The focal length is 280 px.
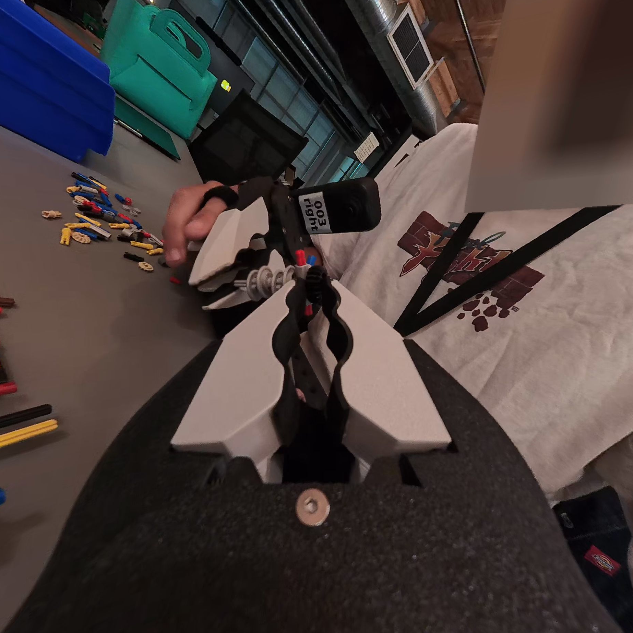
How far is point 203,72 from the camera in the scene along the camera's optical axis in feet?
3.35

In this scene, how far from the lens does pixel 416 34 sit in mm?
3067

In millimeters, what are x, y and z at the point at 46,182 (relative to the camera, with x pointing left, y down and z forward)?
(266, -132, 274)

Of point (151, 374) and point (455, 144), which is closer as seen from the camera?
point (151, 374)

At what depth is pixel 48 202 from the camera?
251 mm

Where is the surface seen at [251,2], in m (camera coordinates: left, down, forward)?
(1.104, -5.409, 4.763)

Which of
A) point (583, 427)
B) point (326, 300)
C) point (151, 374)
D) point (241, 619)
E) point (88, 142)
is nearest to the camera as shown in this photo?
point (241, 619)

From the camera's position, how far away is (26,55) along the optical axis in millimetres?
270

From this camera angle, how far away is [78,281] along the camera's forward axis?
20.3cm

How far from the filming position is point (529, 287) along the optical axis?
0.24m

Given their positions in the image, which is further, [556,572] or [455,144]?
[455,144]

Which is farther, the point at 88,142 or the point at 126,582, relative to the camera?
the point at 88,142

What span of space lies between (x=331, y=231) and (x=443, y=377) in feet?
0.71

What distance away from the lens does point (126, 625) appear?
3.8 cm

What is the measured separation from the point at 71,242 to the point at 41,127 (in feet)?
0.65

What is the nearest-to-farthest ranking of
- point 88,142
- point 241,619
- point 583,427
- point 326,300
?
point 241,619, point 326,300, point 583,427, point 88,142

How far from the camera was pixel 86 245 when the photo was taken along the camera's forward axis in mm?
240

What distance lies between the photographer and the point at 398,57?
3.13 metres

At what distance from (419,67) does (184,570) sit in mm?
4636

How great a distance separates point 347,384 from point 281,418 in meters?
0.02

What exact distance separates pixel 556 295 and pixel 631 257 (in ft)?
0.17

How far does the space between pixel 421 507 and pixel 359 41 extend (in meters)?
5.83

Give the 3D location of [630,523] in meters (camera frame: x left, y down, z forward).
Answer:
(-0.236, 0.156, 0.207)
